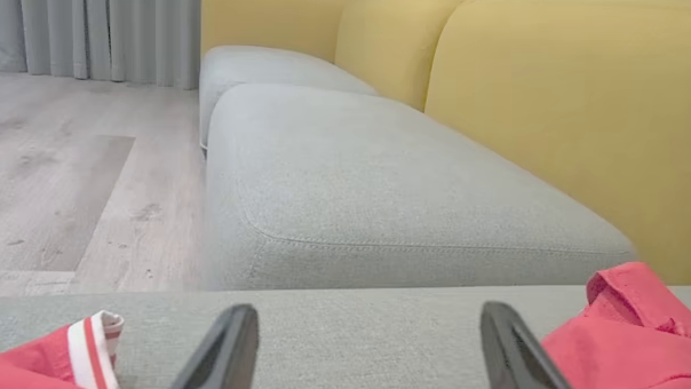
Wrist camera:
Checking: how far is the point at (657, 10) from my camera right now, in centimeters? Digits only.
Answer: 88.5
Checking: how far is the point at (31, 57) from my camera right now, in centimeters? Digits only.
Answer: 328.9
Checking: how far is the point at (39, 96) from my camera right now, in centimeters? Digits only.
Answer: 274.1
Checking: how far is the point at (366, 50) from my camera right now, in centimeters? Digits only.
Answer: 222.9
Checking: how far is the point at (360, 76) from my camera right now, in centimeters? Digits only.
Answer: 226.0
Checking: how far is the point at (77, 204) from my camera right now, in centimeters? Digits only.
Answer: 150.1
